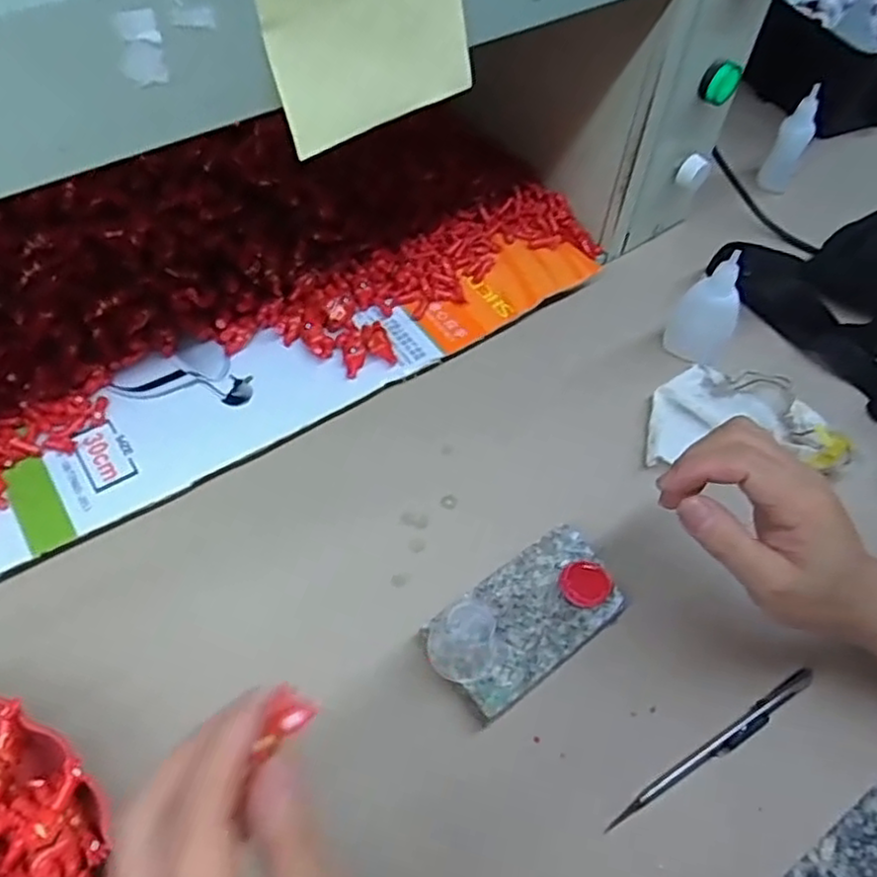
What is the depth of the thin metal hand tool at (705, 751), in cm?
37.2
